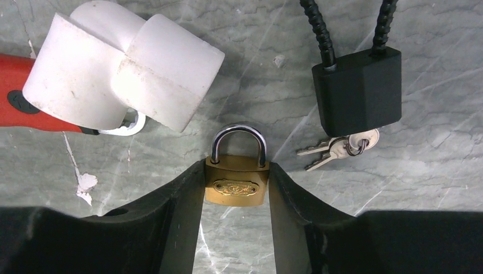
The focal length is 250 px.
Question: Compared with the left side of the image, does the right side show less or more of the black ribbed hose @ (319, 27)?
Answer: more

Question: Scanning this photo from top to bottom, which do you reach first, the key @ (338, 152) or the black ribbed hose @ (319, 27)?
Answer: the black ribbed hose

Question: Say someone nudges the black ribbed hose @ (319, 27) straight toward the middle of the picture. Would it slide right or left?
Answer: left

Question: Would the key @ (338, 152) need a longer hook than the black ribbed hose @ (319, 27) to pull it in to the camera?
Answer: yes

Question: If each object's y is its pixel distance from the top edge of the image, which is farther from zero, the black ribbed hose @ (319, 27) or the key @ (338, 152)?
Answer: the key

